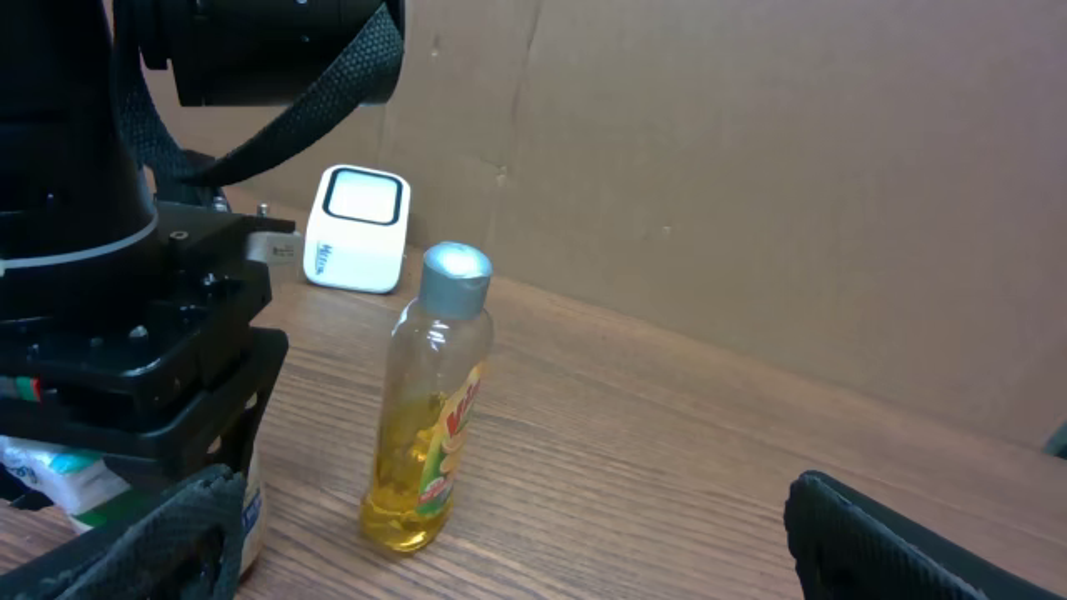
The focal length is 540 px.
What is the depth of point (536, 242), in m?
0.63
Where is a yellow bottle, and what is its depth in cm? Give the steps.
Position in the image: (442, 332)
Opposite edges: (386, 387), (470, 407)
Span in the image = √((470 − 386)² + (407 − 387)²) = 86 px
Actual span ≈ 4.1 cm
Depth = focal length × actual span / span in the image = 540 × 4.1 / 86 = 25.7 cm
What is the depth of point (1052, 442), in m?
0.59
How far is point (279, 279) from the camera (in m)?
0.50
